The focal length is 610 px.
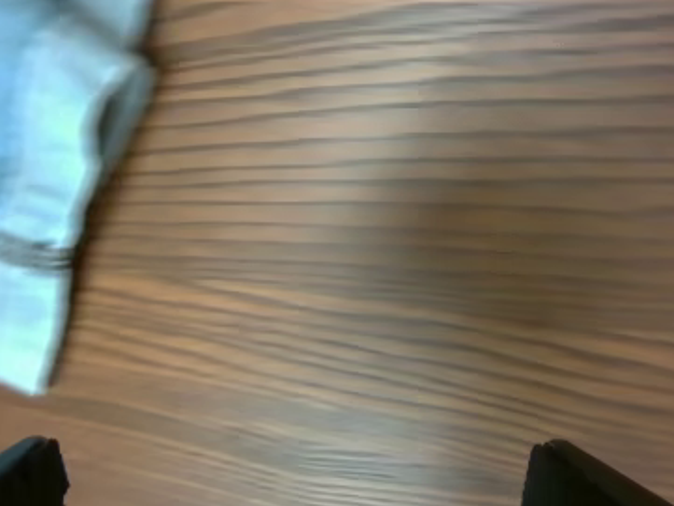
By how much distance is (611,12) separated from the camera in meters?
0.22

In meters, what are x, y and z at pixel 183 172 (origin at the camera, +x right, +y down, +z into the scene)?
(-0.068, -0.035, 0.263)

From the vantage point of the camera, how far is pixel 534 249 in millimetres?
243

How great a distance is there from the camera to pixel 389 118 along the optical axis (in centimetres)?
24.1

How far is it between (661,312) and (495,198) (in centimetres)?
7.6

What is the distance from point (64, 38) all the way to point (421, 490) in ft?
0.79

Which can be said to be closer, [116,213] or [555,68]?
[555,68]

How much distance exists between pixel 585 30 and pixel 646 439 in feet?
0.53

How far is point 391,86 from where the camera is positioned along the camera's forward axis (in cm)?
23.8

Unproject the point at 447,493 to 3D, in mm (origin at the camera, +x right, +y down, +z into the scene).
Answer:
(49, 108, 276)

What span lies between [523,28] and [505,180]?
0.182ft

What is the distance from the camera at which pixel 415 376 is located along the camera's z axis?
0.27m

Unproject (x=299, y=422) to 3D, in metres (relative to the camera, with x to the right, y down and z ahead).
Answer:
(-0.018, 0.079, 0.282)

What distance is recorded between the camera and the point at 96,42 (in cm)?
21.9

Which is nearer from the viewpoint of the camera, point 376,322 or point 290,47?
point 290,47

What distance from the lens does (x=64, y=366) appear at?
30.1cm

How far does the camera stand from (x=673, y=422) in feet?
0.82

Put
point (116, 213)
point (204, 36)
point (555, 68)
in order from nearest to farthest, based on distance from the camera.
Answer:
point (555, 68) < point (204, 36) < point (116, 213)

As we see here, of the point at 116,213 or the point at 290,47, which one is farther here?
the point at 116,213

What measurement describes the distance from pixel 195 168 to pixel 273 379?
10.2 centimetres

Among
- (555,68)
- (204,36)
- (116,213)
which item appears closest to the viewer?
(555,68)

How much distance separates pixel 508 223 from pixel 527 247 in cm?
1.2

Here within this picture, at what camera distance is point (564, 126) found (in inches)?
9.06
